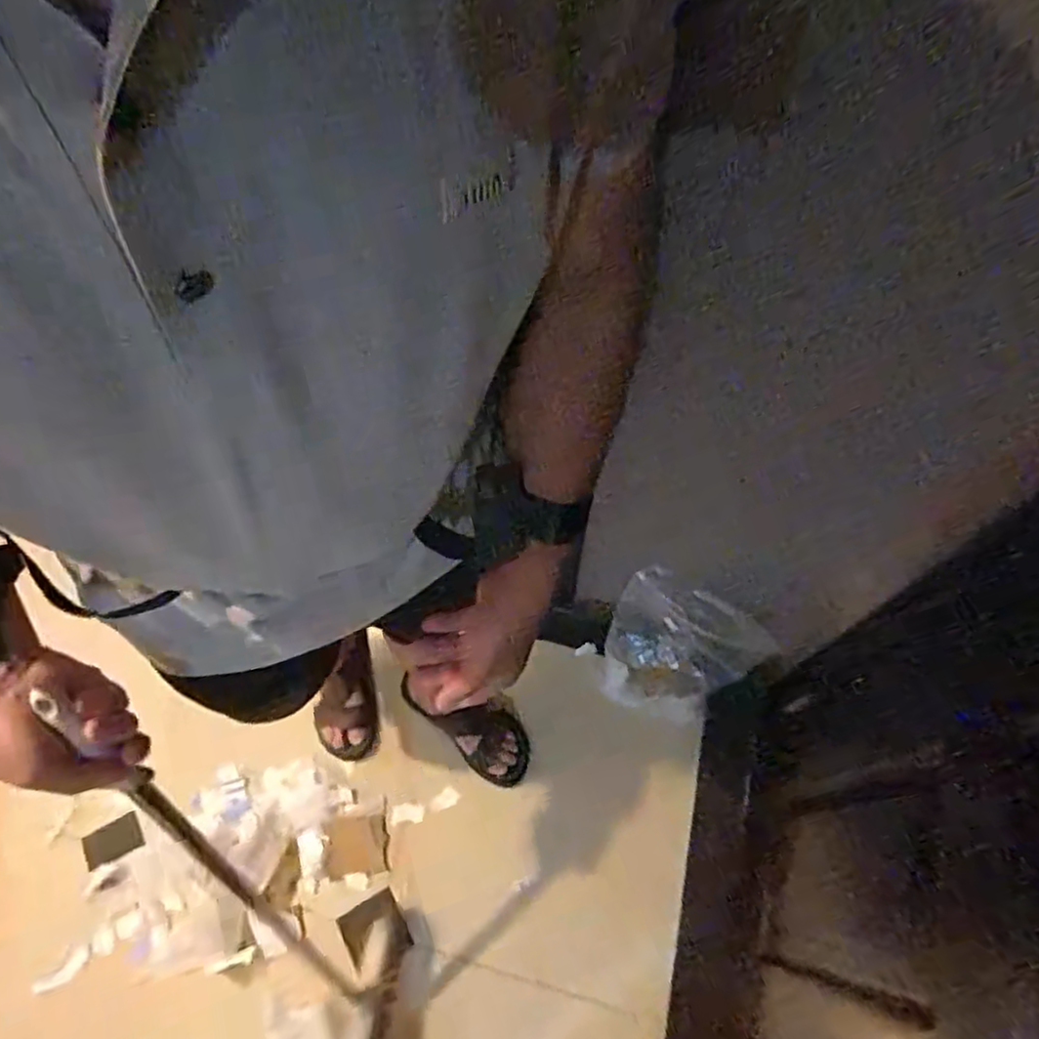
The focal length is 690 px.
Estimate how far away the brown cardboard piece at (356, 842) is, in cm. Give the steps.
Opposite edges: (369, 813), (369, 877)
Physical size ≈ 11.0 cm
Apparent size = 877 - 813 = 64 px
Distance = focal length × physical size / apparent size = 690 × 11.0 / 64 = 118.6 cm
